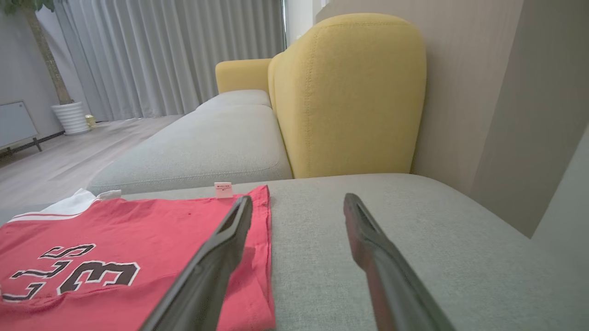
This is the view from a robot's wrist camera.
real distance point (367, 196) to the yellow backrest at pixel (349, 91) (cm):
24.5
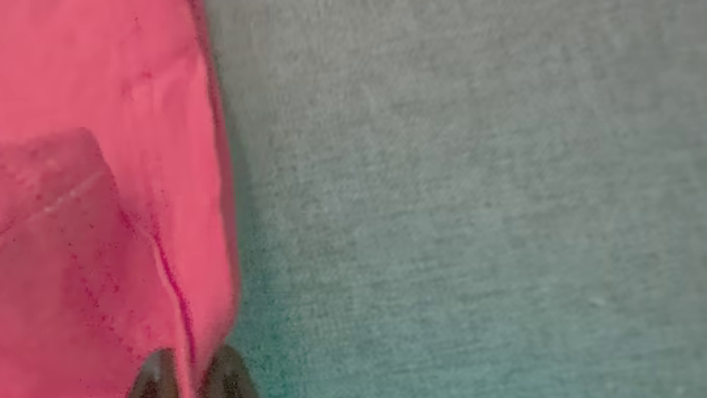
real distance point (661, 172) to point (468, 8) (cm):
5.0
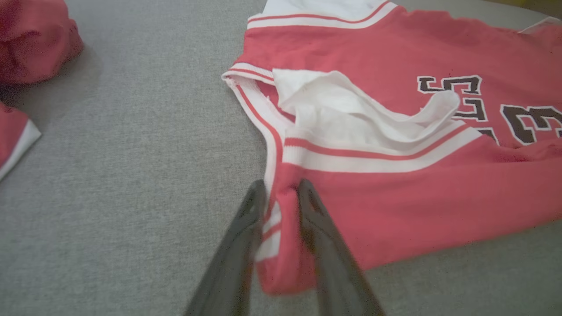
real distance point (433, 237) to the garment at pixel (417, 198) (cm):
2.4
